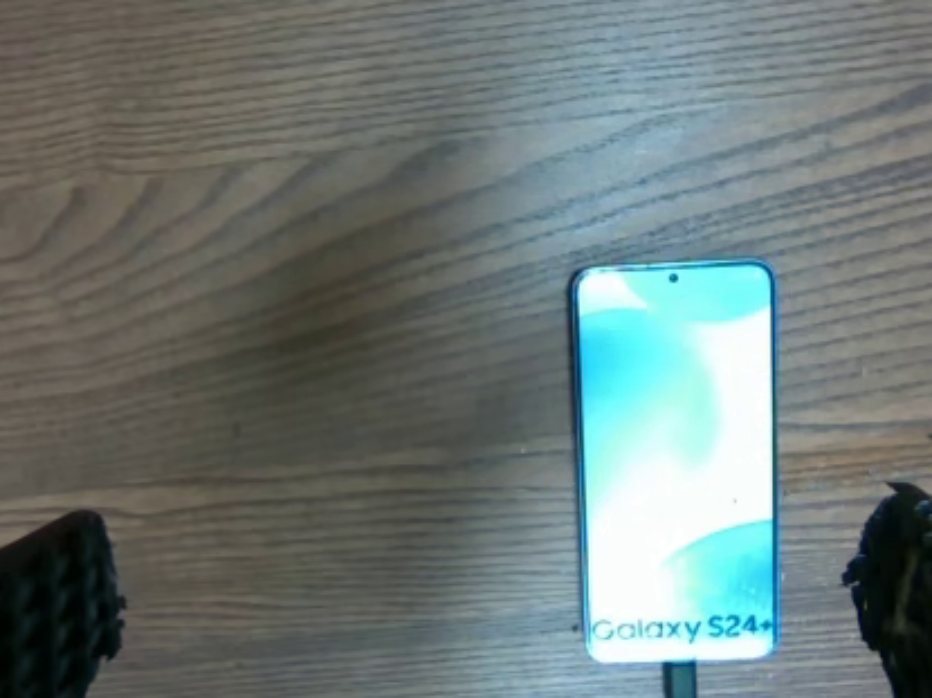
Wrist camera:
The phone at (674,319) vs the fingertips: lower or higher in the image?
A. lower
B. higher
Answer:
B.
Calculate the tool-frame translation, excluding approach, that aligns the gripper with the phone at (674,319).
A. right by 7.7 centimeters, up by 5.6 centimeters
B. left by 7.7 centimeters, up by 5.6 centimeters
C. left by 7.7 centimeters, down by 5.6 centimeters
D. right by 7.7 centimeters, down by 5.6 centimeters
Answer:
D.
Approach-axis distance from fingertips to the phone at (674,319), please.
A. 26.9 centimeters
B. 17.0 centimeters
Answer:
B.
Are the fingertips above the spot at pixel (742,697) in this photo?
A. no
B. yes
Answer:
B.
